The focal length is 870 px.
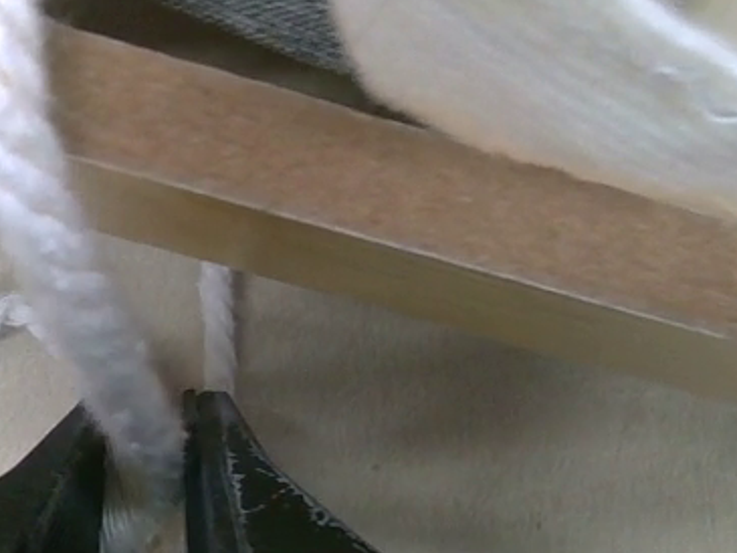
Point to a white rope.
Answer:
(29,178)

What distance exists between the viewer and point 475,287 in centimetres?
7.4

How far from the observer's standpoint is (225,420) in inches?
4.99

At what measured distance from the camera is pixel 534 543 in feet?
0.573

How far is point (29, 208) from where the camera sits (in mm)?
62

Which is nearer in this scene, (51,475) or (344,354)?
(51,475)

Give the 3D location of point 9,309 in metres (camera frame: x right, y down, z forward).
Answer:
(-0.065, 0.006, 0.148)

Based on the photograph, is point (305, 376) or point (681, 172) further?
point (305, 376)

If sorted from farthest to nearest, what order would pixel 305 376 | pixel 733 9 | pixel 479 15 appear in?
pixel 305 376 → pixel 733 9 → pixel 479 15

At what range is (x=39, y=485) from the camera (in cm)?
9.5

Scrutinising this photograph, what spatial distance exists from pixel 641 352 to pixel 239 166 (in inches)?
1.70

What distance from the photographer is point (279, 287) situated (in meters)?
0.163

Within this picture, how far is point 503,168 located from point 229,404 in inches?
3.27

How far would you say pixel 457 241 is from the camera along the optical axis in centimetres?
6.7

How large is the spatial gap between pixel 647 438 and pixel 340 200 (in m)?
0.135

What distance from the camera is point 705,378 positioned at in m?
0.092

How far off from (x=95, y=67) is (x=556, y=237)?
0.037 meters

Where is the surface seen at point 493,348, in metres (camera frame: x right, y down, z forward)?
(0.023, 0.014, 0.174)
